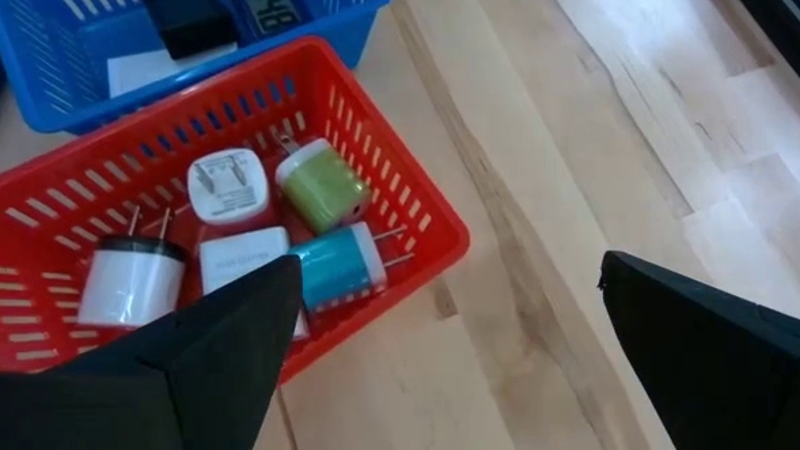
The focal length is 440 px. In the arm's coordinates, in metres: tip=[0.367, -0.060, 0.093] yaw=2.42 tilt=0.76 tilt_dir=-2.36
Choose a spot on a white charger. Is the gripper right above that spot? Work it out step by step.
White charger: pixel (227, 182)
Going straight down, the gripper lands at: (430, 332)
Offset right in the picture ≈ -0.087 m
Offset up in the picture ≈ 0.053 m
Picture right, in the arm's axes = (cos(yaw), sin(yaw)) = (cos(2.42), sin(2.42)) = (-0.751, 0.661)
Picture up, in the arm's axes = (-sin(yaw), cos(yaw)) = (-0.661, -0.751)
Move = offset right · picture right + offset up · picture up = -0.087 · (-0.751, 0.661) + 0.053 · (-0.661, -0.751) = (0.030, -0.097) m
Goal = tip + move = (0.367, -0.060) + (0.030, -0.097) = (0.397, -0.157) m
Distance to move = √(0.030² + (-0.097)²) = 0.102 m
Lined up (within 0.02 m)? 0.102 ≥ 0.02, so no
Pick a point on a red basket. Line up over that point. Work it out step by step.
Red basket: pixel (64, 199)
Going straight down, the gripper lands at: (430, 332)
Offset right in the picture ≈ -0.146 m
Offset up in the picture ≈ 0.043 m
Picture right, in the arm's axes = (cos(yaw), sin(yaw)) = (cos(2.42), sin(2.42)) = (-0.751, 0.661)
Picture up, in the arm's axes = (-sin(yaw), cos(yaw)) = (-0.661, -0.751)
Move = offset right · picture right + offset up · picture up = -0.146 · (-0.751, 0.661) + 0.043 · (-0.661, -0.751) = (0.081, -0.129) m
Goal = tip + move = (0.367, -0.060) + (0.081, -0.129) = (0.448, -0.189) m
Distance to move = √(0.081² + (-0.129)²) = 0.152 m
Lined up before moving (within 0.02 m)? 0.152 ≥ 0.02, so no
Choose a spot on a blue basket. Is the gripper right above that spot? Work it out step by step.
Blue basket: pixel (67, 14)
Going straight down, the gripper lands at: (430, 332)
Offset right in the picture ≈ -0.189 m
Offset up in the picture ≈ 0.152 m
Picture right, in the arm's axes = (cos(yaw), sin(yaw)) = (cos(2.42), sin(2.42)) = (-0.751, 0.661)
Picture up, in the arm's axes = (-sin(yaw), cos(yaw)) = (-0.661, -0.751)
Move = offset right · picture right + offset up · picture up = -0.189 · (-0.751, 0.661) + 0.152 · (-0.661, -0.751) = (0.041, -0.239) m
Goal = tip + move = (0.367, -0.060) + (0.041, -0.239) = (0.408, -0.299) m
Distance to move = √(0.041² + (-0.239)²) = 0.242 m
Lined up (within 0.02 m)? 0.242 ≥ 0.02, so no
